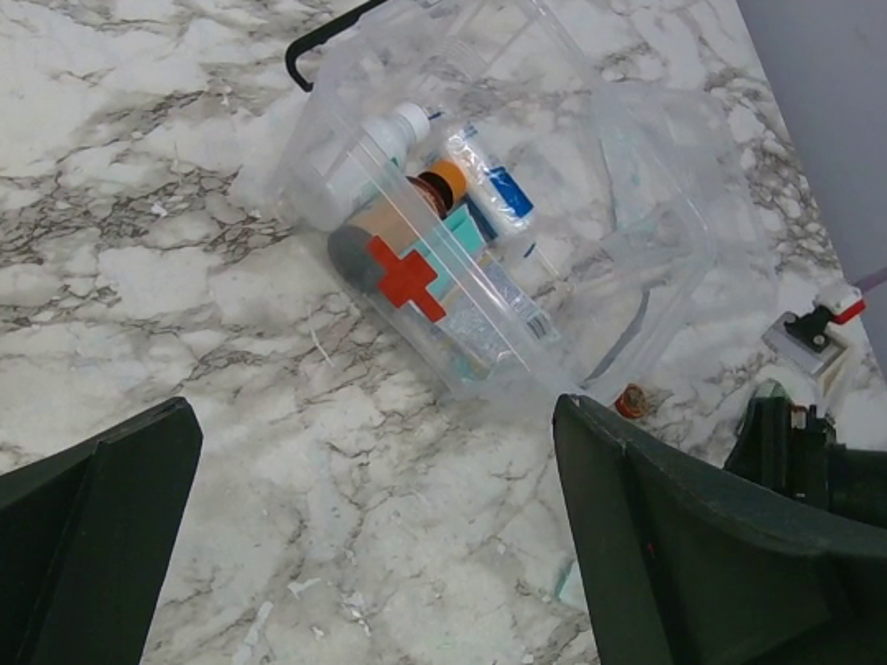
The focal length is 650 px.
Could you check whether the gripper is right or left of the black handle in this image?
right
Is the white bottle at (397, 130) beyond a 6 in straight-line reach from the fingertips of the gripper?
yes
